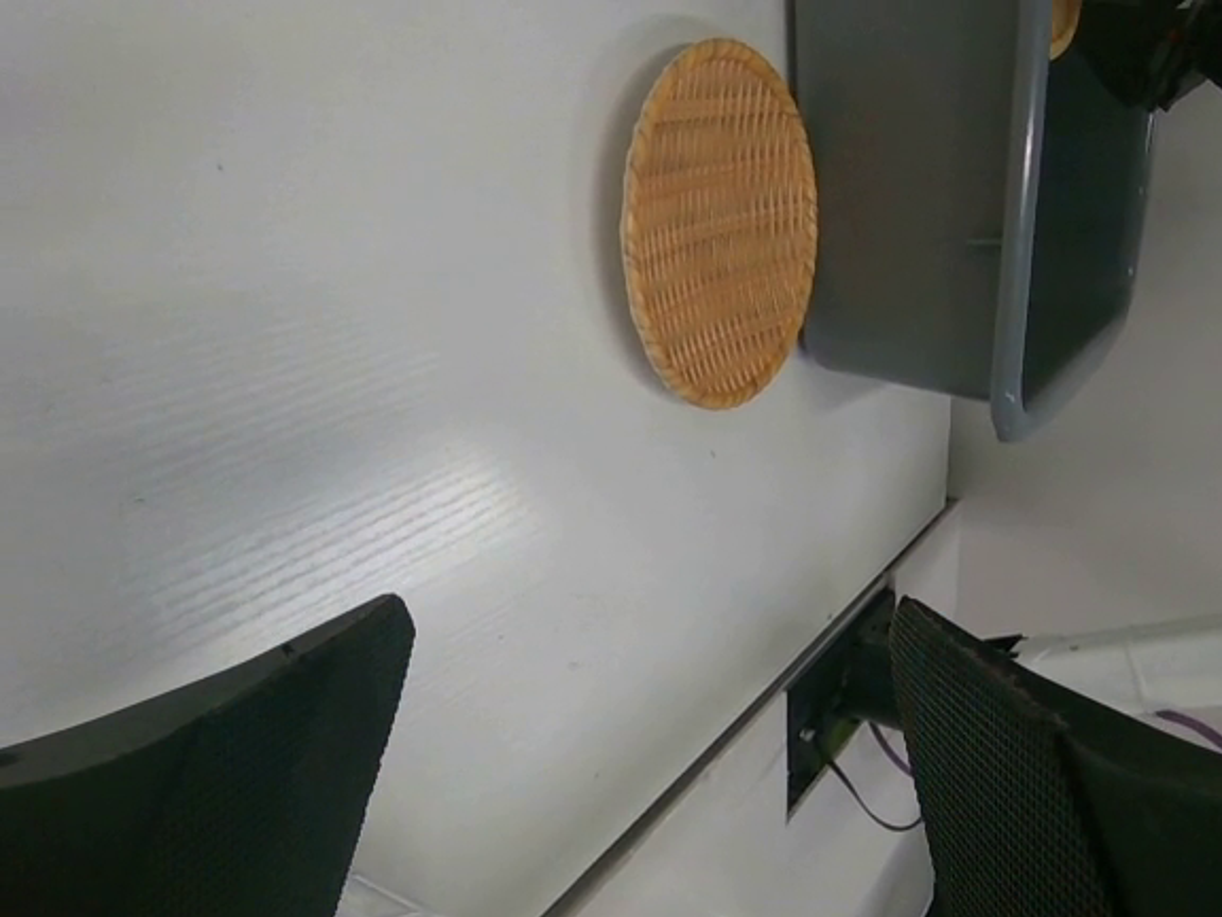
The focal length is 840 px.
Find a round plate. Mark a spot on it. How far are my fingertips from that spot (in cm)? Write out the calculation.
Where the fingertips would meet: at (645, 610), depth ≈ 14.9 cm
Round plate: at (718, 192), depth ≈ 42.6 cm
Ahead = object depth - fingertip depth = 42.6 - 14.9 = 27.7 cm
Right of the fingertips ≈ 2.6 cm
Down from the fingertips ≈ -18.3 cm
Total distance = √(ahead² + right² + down²) = √(27.7² + 2.6² + (-18.3)²) = 33.3 cm
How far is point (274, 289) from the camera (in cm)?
25.9
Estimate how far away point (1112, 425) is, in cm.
77.5
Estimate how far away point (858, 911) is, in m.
0.875
